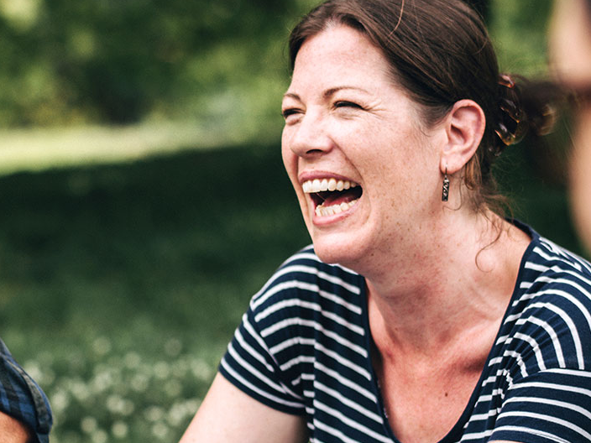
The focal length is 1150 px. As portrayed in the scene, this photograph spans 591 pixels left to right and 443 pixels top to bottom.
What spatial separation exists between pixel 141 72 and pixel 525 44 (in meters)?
8.35

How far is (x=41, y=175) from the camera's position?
599 inches

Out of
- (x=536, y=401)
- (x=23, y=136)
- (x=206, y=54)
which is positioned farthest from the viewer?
(x=23, y=136)

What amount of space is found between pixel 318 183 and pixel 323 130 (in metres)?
0.13

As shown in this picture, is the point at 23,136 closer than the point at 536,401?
No

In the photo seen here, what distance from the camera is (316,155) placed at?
8.56 feet

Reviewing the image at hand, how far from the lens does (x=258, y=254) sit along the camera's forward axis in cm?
932

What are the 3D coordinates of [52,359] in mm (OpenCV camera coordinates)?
(-1271, 726, 5931)

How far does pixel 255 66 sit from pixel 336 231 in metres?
25.0

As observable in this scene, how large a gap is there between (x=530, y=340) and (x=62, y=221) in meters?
8.80

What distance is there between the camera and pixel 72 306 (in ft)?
25.3

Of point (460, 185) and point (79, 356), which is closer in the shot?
point (460, 185)

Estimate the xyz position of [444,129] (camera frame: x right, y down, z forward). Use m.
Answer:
(0.32, -0.20, 2.59)

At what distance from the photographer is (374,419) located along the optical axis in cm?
274

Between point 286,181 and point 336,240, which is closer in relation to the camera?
point 336,240

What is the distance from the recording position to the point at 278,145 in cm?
1897

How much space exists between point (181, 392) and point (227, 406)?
251 centimetres

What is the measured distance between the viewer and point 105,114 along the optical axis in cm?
5325

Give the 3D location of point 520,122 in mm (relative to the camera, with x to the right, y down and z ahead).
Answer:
(504, -223, 2681)

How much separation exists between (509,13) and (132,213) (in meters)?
14.3

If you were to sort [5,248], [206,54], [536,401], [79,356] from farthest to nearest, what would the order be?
1. [206,54]
2. [5,248]
3. [79,356]
4. [536,401]

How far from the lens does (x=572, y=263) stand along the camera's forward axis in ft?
8.56

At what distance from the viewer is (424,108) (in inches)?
100
